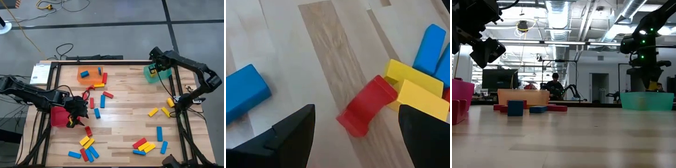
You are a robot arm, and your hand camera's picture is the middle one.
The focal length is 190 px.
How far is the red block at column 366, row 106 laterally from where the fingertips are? Right by 0.019 metres
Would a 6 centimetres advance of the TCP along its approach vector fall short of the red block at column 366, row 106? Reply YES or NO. YES
